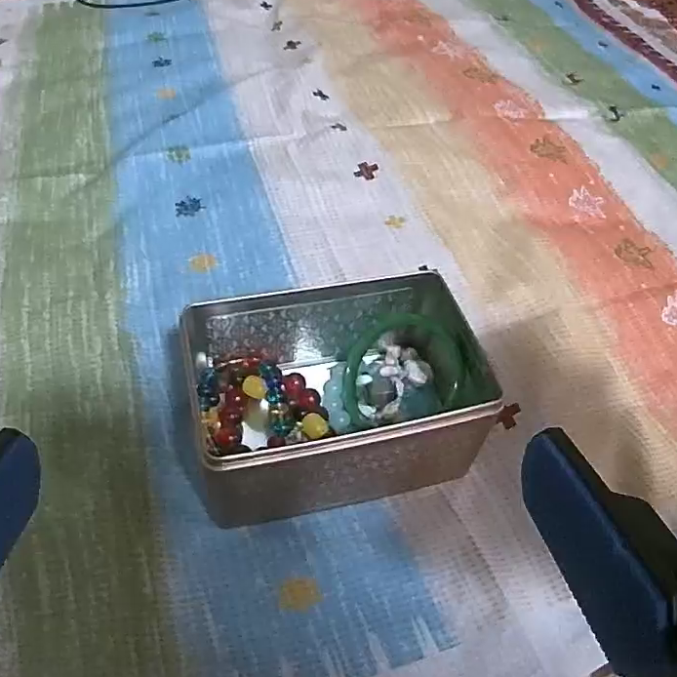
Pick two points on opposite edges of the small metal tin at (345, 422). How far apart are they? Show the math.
Actual size ≈ 11.1 cm
Opposite edges: (323, 286), (359, 501)
Size in the image = sqrt((359 - 323)^2 + (501 - 286)^2) = 218 px
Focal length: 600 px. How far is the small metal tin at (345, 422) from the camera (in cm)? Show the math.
Distance from the camera = focal length * actual size / size in the image = 600 * 11.1 / 218 = 30.6 cm
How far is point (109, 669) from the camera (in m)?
0.214
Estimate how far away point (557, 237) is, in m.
0.431
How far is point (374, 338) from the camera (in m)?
0.339
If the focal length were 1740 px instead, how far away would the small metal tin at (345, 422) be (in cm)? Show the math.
Distance from the camera = focal length * actual size / size in the image = 1740 * 11.1 / 218 = 88.6 cm
